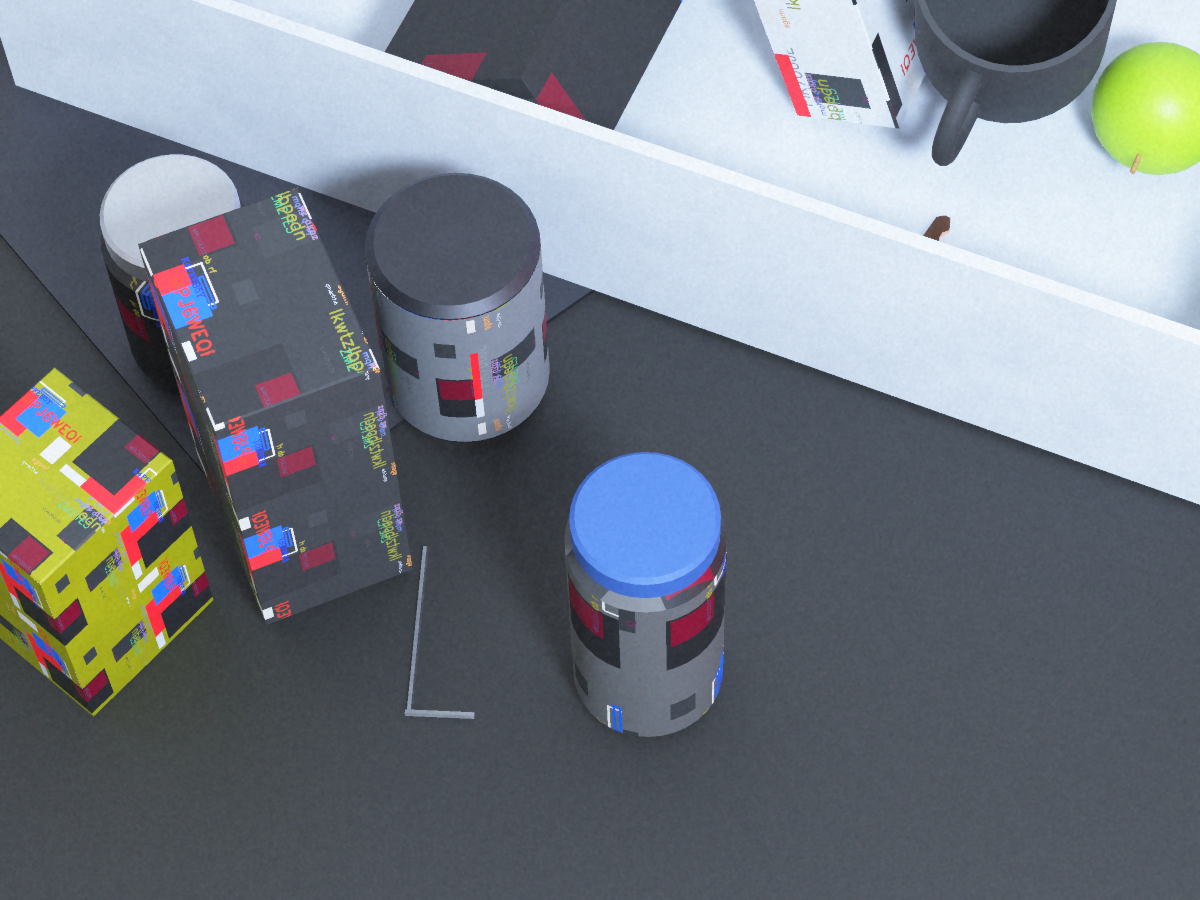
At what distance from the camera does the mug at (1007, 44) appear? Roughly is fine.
1.4 m
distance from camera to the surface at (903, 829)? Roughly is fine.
1.2 m
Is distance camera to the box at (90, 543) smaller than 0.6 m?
no
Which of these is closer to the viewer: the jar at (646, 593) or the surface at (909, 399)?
the jar at (646, 593)
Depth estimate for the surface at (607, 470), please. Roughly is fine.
1.2 m
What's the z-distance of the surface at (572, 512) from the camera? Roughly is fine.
1.2 m
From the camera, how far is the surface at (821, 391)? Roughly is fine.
1.3 m
